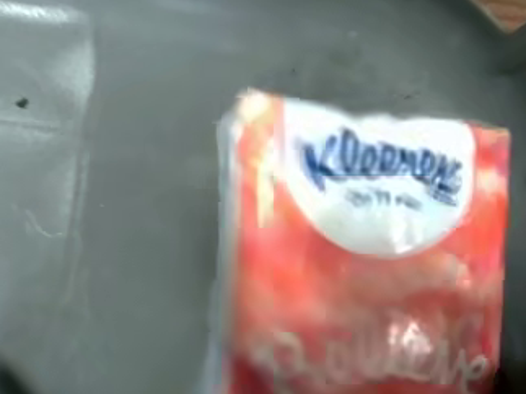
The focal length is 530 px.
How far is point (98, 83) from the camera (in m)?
0.113
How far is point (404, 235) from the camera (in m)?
0.085
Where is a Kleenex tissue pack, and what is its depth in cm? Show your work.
Position in the image: (368, 321)
Endpoints: (220, 295), (502, 304)
Size in pixels = √((502 - 220)² + (304 - 295)²) = 282 px
Real size ≈ 4.7 cm
Depth = focal length · real size / size in pixels = 530 · 4.7 / 282 = 8.8 cm
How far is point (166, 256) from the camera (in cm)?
11.4
